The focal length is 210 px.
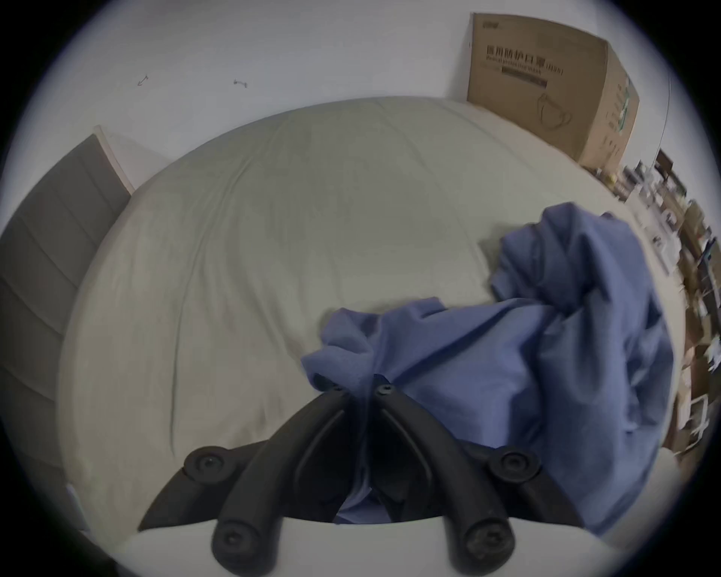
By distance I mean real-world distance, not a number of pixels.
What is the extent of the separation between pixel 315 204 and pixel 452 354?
0.186 meters

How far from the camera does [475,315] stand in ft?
0.385

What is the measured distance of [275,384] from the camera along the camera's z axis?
11.9 centimetres

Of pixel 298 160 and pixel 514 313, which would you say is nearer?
pixel 514 313

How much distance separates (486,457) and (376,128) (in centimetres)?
46.2

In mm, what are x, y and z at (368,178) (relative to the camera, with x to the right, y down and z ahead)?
(10, -130, 227)

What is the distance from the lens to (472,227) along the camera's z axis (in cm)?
17.8

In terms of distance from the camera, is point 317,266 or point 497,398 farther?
point 317,266

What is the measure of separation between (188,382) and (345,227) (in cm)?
18.5

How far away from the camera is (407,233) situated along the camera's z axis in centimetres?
17.7

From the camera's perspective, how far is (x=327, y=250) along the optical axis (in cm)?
17.1

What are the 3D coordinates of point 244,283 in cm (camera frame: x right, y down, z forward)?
(-9.6, -0.5, 16.0)

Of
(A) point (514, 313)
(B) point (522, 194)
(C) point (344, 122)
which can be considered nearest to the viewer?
(A) point (514, 313)

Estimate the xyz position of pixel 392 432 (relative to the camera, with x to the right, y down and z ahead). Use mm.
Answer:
(12, 52, 66)

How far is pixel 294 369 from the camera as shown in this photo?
12.4cm

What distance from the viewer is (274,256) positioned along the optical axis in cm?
17.3

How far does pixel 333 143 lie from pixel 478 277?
0.311 metres

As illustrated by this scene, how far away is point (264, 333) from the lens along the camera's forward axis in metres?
0.137

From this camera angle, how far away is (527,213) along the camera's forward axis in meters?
0.191

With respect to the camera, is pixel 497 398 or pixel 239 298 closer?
pixel 497 398

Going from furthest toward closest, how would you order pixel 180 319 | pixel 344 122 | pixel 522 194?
pixel 344 122
pixel 522 194
pixel 180 319

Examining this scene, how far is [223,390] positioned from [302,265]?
112 millimetres

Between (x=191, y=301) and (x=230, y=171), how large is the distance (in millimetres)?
265
